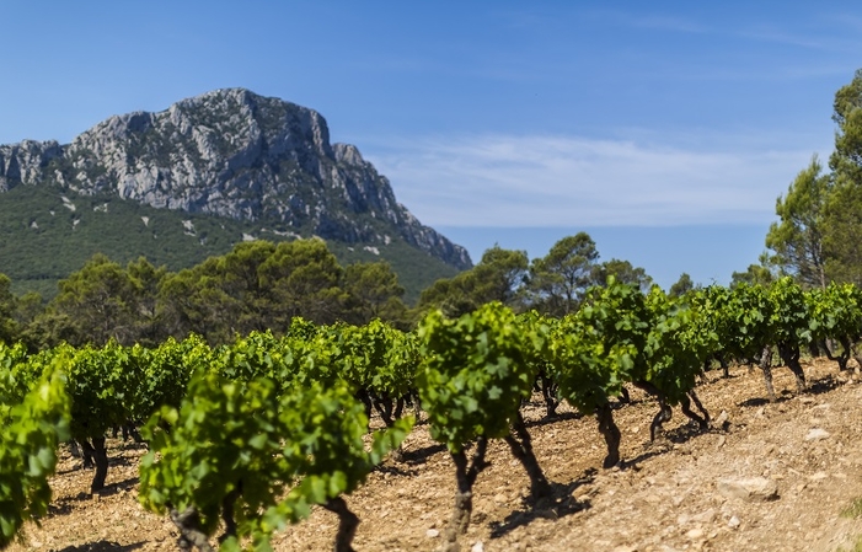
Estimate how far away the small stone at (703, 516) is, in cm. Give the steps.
Edges: (694, 521), (716, 511)
Actual span ~ 35.5 cm
Apparent span = sqrt((716 - 694)**2 + (521 - 511)**2) = 24 px
Focal length ~ 780 px
Distance from the camera = focal length * actual span / apparent span = 780 * 35.5 / 24 = 1153.8 cm
